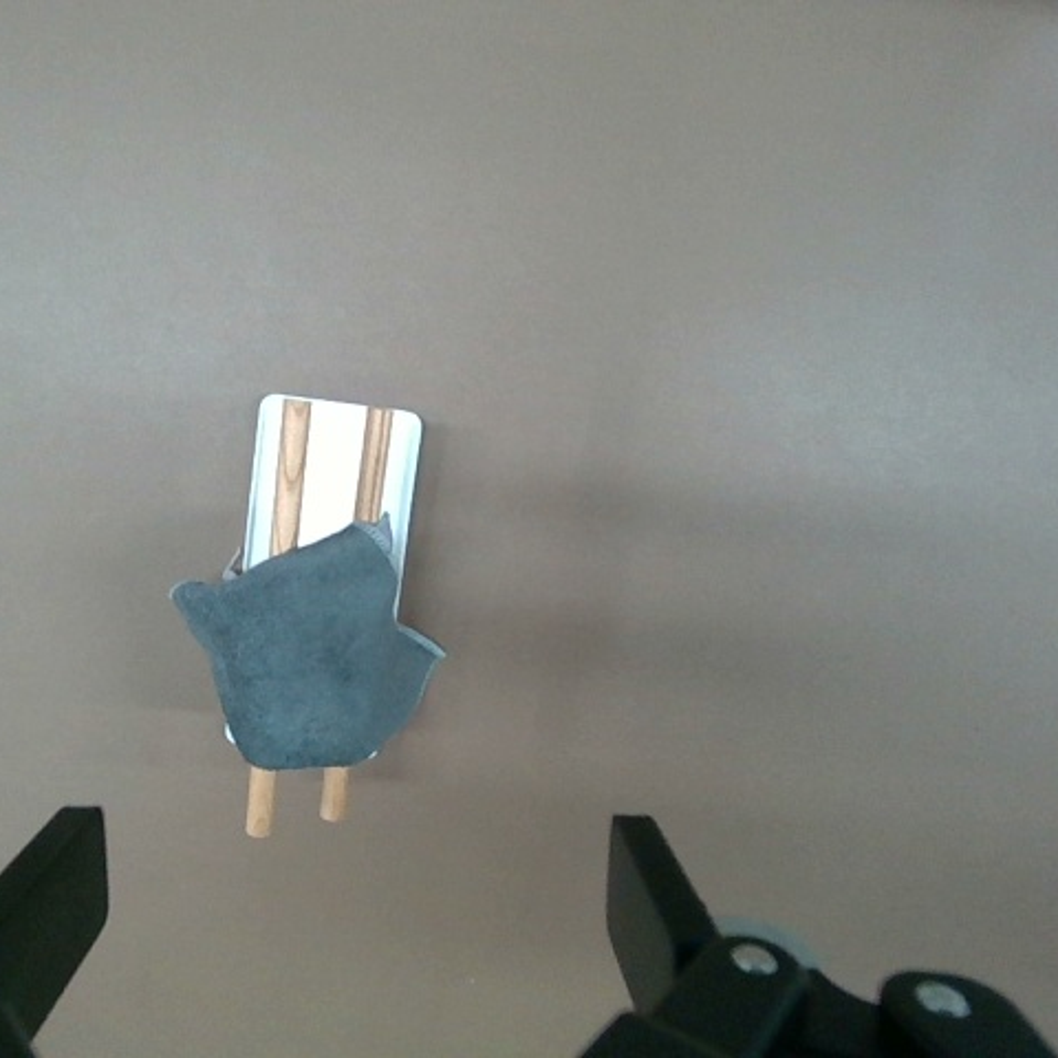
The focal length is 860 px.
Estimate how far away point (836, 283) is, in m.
0.56
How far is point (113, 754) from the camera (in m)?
0.58
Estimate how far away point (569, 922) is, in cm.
60.8
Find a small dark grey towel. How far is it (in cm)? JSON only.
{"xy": [322, 677], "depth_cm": 46.2}
